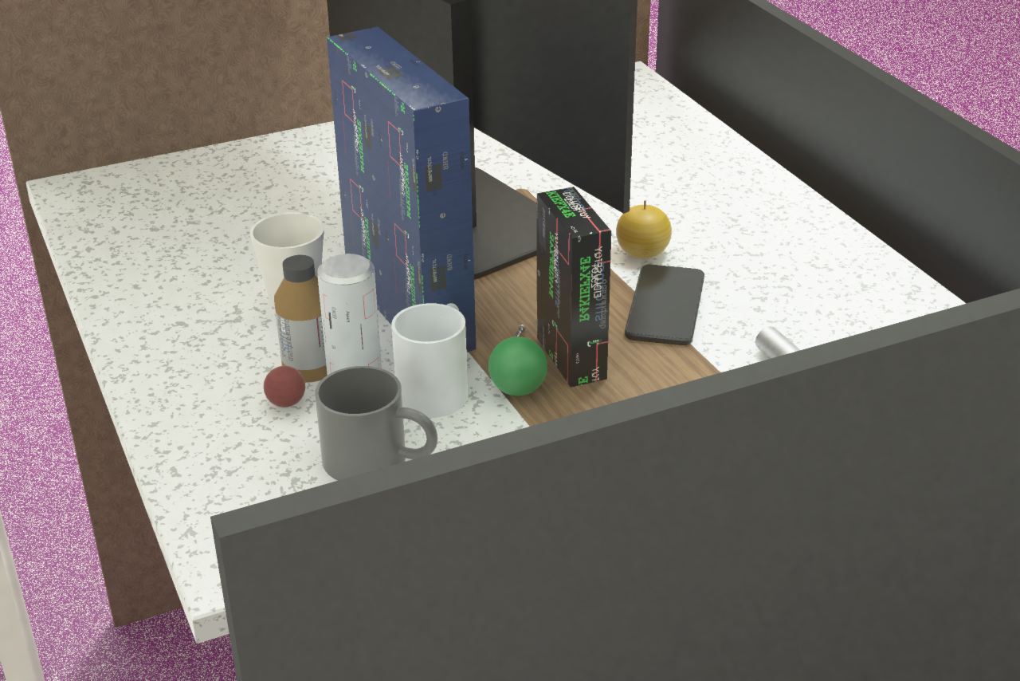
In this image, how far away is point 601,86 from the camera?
4.620 ft

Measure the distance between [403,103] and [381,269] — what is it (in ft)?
0.755

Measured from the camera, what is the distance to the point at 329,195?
1.772 m

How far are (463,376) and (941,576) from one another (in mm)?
484

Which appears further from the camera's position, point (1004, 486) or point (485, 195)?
point (485, 195)

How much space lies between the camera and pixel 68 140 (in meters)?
1.810

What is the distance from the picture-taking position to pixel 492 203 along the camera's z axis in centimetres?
172.8

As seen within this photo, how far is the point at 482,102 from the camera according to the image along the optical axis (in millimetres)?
1586

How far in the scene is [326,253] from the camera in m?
1.656

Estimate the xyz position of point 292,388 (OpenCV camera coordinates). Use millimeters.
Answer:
(-205, 46, 1391)

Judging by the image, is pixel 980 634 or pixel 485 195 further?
pixel 485 195

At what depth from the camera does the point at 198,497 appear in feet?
4.270

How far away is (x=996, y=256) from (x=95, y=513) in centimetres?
128.1

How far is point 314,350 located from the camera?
1.429 meters

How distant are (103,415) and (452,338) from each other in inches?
33.36

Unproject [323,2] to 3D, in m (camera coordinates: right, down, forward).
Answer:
(-0.235, -0.425, 1.857)

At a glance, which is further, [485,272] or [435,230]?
[485,272]
